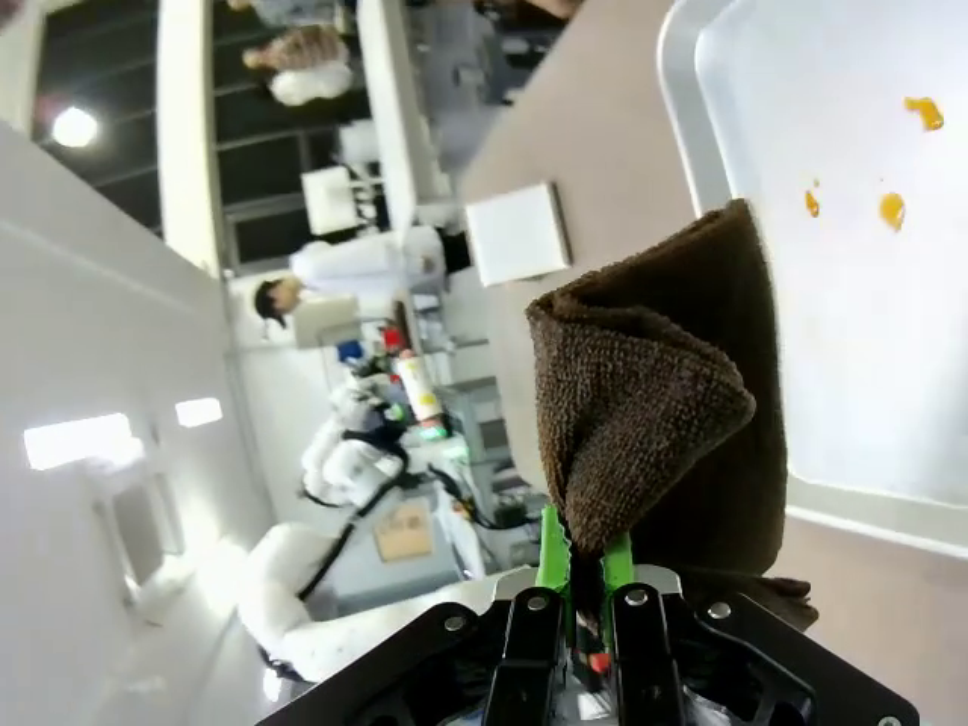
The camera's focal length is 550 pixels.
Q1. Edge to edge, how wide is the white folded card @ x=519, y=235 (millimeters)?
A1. 119mm.

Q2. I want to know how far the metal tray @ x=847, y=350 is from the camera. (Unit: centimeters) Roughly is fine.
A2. 27cm.

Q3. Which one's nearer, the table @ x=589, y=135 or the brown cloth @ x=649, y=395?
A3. The brown cloth.

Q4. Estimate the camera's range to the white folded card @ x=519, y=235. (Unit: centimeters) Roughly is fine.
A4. 63cm.

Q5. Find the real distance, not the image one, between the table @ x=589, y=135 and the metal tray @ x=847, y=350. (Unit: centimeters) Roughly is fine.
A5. 35cm.

